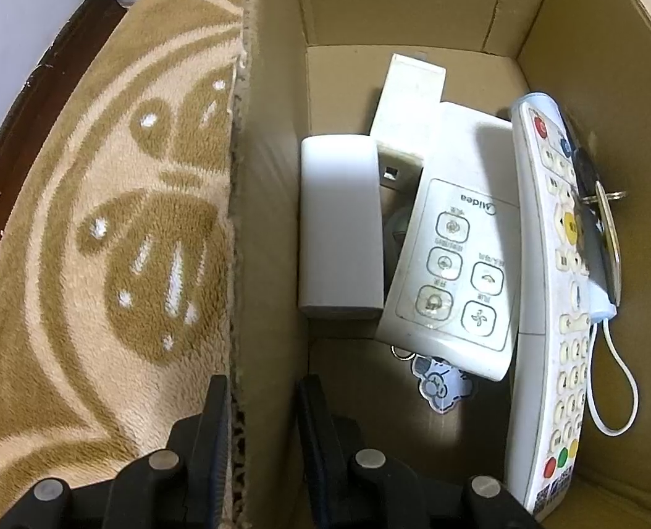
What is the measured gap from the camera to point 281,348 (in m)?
0.097

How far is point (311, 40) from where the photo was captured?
198 millimetres

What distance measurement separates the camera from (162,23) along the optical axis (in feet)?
0.796

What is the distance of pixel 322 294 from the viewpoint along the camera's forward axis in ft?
0.397

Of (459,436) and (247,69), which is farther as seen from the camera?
(459,436)

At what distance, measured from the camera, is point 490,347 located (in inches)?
4.65

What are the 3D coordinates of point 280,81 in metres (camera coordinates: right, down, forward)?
(-0.012, -0.056, 0.107)

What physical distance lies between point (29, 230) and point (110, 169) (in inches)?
3.02

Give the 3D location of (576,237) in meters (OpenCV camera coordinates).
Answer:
(0.087, -0.010, 0.110)

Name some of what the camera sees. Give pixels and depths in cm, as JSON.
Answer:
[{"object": "blanket", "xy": [71, 319], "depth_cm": 18.6}, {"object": "long TV remote", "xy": [556, 306], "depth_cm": 10.3}, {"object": "white air-conditioner remote", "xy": [460, 257], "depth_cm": 12.8}, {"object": "plain white block", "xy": [340, 232], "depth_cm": 12.6}, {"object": "flat cartoon charm", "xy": [441, 384], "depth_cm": 15.6}, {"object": "cardboard box", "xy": [262, 257], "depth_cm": 8.2}]

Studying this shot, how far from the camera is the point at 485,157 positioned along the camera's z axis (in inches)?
5.41

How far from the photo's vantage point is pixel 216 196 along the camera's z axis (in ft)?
0.646

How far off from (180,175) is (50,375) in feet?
0.476

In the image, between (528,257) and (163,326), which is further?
(163,326)

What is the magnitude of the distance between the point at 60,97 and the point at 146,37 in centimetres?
88.6

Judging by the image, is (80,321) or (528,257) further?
(80,321)

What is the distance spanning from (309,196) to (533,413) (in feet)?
0.339

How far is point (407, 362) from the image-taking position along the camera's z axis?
6.29 inches
